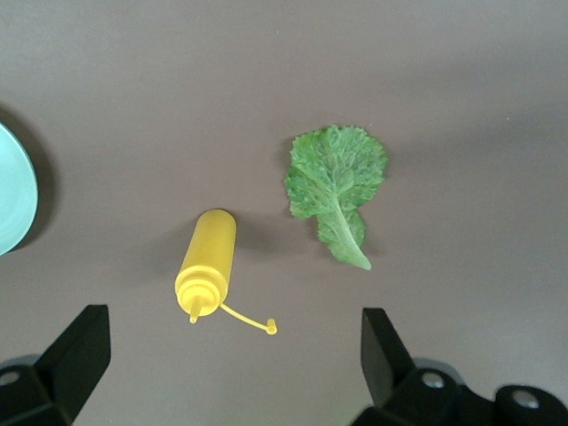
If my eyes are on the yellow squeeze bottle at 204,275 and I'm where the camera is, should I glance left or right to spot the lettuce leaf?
right

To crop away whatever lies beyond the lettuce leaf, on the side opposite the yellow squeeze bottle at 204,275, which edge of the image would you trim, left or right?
right

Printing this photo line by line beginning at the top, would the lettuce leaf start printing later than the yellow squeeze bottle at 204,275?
no

